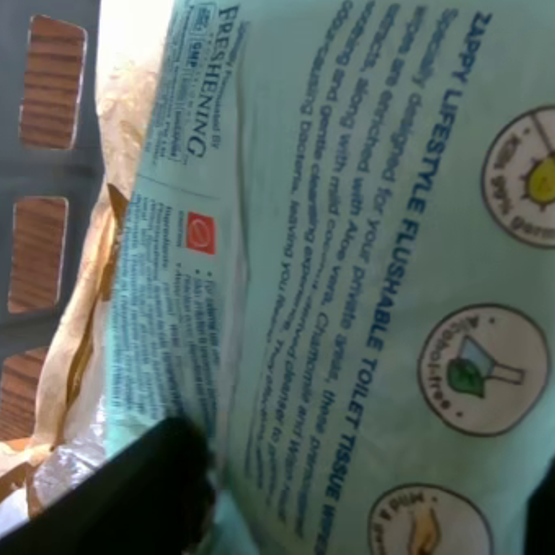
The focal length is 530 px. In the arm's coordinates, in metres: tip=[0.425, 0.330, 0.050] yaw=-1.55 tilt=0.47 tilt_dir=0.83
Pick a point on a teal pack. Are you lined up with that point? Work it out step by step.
Teal pack: at (423, 121)
Spot straight below the gripper: (334, 449)
Offset right in the image ≈ 0.019 m
Offset up in the image ≈ 0.054 m
Image right, in the arm's axes = (cos(yaw), sin(yaw)) = (cos(-1.55), sin(-1.55)) = (0.021, -1.000)
Image up, in the arm's axes = (-sin(yaw), cos(yaw)) = (1.000, 0.021)
Move = offset right * image right + offset up * image up = 0.019 * (0.021, -1.000) + 0.054 * (1.000, 0.021) = (0.054, -0.018) m
Target = tip + move = (0.425, 0.330) + (0.054, -0.018) = (0.479, 0.312) m
Length of the move = sqrt(0.054^2 + (-0.018)^2) = 0.057 m
Lined up (within 0.02 m)? 0.057 >= 0.02, so no
